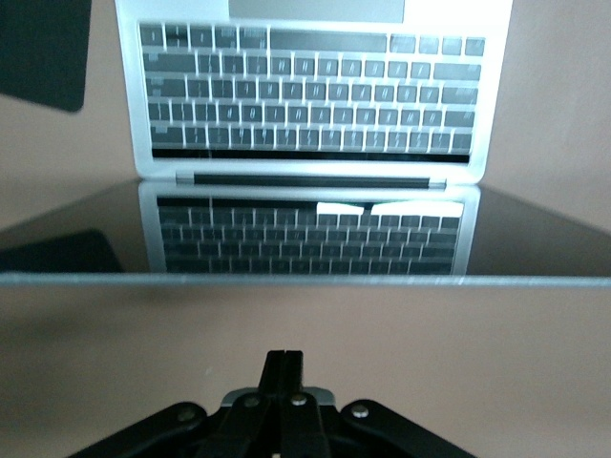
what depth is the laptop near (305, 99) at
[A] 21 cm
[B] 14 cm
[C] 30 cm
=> [C] 30 cm
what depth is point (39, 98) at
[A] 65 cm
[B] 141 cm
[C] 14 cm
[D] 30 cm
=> [D] 30 cm
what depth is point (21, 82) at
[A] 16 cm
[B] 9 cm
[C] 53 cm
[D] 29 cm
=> [D] 29 cm
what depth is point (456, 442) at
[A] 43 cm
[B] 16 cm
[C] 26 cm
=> [A] 43 cm
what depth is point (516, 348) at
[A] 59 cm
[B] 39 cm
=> [B] 39 cm
